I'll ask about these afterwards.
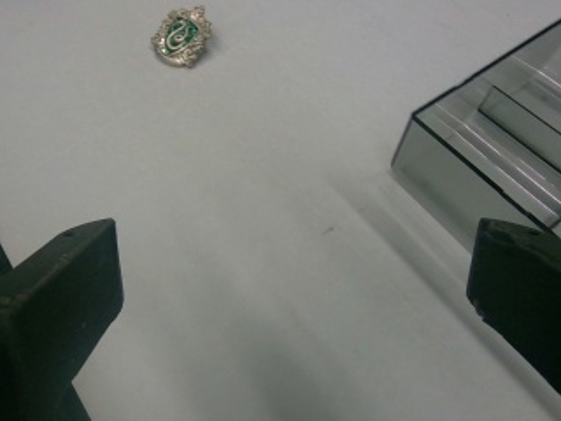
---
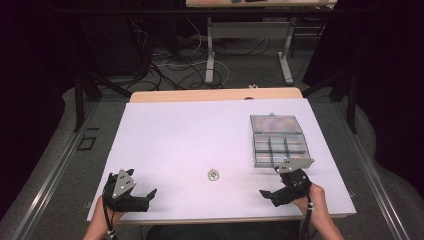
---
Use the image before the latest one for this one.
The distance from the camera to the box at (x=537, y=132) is 20.2 centimetres.
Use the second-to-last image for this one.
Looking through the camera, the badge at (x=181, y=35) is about 21.7 centimetres away.
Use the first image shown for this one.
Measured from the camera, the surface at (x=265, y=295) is 16.0 centimetres away.
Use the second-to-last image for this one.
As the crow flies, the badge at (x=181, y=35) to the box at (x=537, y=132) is 19.9 centimetres.
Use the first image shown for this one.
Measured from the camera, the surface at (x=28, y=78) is 21.6 centimetres away.
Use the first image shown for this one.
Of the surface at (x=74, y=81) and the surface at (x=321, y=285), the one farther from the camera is the surface at (x=74, y=81).
